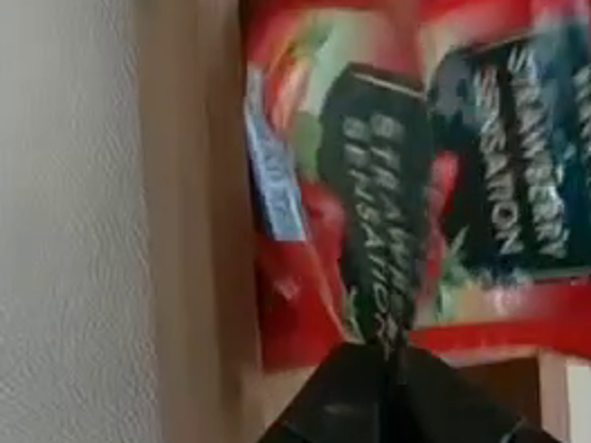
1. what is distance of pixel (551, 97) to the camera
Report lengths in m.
The camera is 0.118 m from pixel (551, 97).
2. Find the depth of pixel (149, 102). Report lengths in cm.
Somewhere near 17.2 cm.
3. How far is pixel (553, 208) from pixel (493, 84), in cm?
It's about 2.3 cm.
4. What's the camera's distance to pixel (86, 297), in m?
It's 0.163 m away.
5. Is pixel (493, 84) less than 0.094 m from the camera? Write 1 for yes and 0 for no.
0
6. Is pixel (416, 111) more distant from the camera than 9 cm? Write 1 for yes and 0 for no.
1
